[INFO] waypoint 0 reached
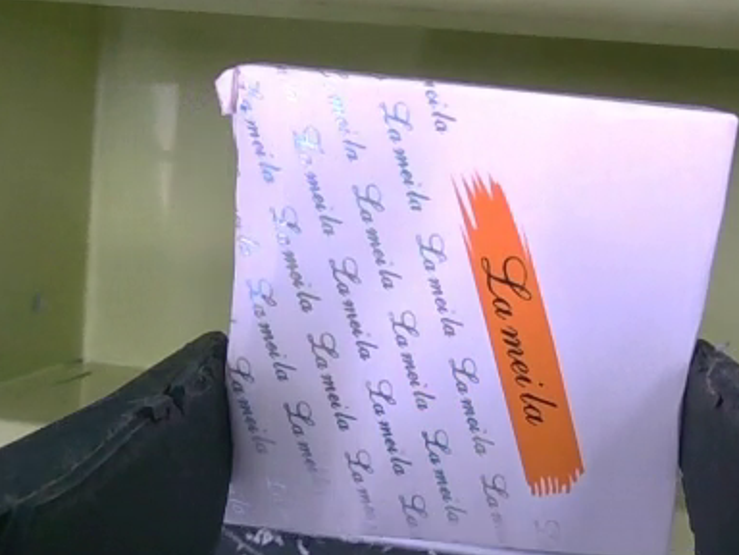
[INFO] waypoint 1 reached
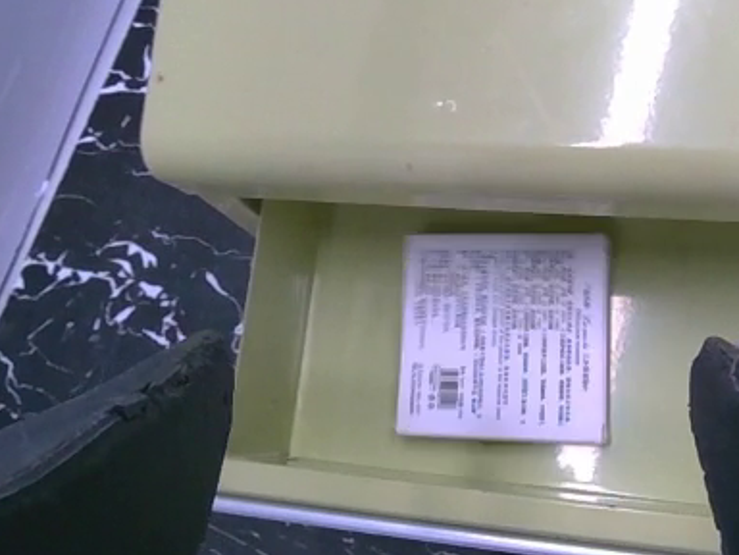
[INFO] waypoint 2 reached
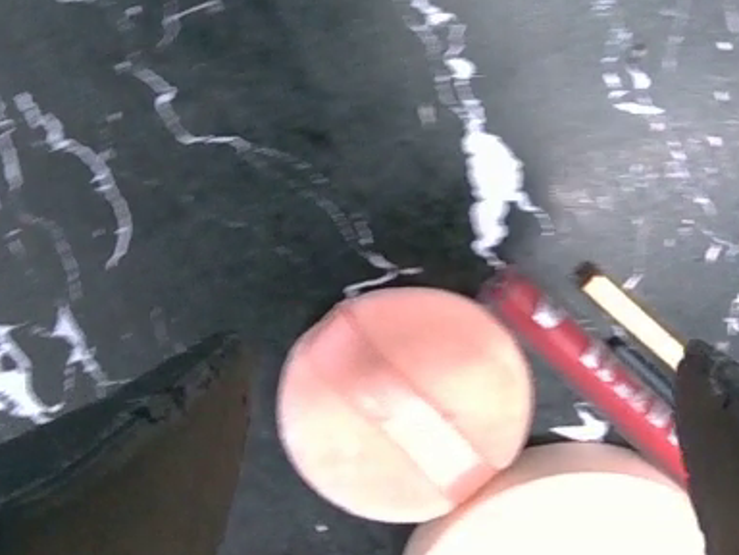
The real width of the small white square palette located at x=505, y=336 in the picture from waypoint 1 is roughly 8 cm.
